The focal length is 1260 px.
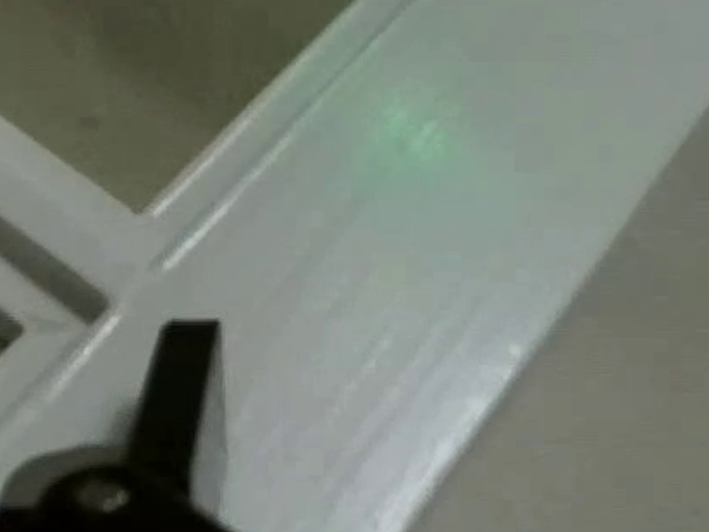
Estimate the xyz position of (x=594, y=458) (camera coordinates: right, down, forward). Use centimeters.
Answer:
(5.7, 4.6, 30.5)

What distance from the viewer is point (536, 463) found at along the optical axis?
0.988 ft

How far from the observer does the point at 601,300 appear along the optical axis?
1.076ft

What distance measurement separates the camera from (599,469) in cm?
30.4

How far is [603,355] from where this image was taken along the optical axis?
12.60 inches

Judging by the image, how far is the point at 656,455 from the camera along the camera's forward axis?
1.013ft

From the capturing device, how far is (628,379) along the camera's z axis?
318 mm

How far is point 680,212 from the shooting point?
0.35 metres

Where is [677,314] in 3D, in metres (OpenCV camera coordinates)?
(0.084, 0.012, 0.330)

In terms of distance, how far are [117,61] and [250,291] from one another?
5.18 inches

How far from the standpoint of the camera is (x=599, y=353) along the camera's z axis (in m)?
0.32

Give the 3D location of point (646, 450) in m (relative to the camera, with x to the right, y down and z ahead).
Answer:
(0.070, 0.044, 0.309)

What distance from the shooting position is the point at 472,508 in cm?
29.3
